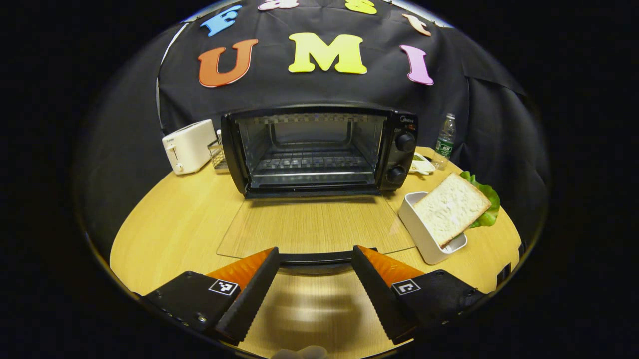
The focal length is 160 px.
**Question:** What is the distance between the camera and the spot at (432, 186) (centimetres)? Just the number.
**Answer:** 35.9

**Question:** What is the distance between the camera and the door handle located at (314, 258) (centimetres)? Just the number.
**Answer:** 17.5

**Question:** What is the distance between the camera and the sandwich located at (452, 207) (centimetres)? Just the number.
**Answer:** 18.4

